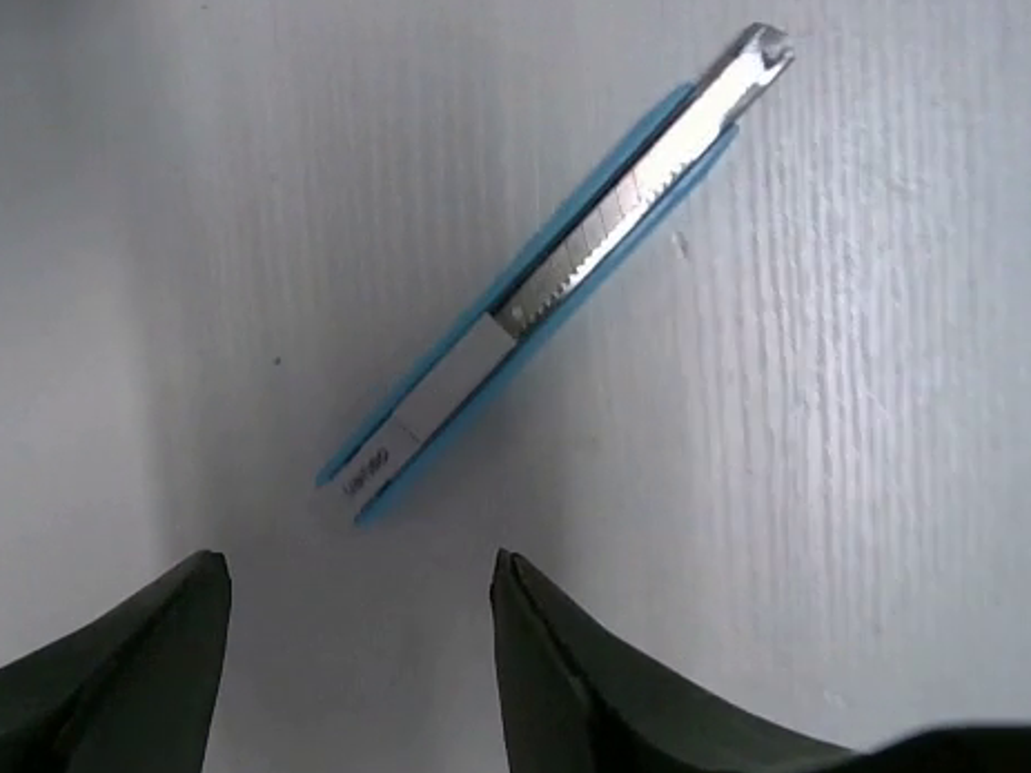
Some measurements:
Query: Set the gripper width for the blue snap-off cutter: how wide is it in centimetres? Return JSON.
Result: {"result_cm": 1.8}
Query: Whats the length of the blue snap-off cutter
I need it in centimetres. Return JSON.
Result: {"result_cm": 13.9}
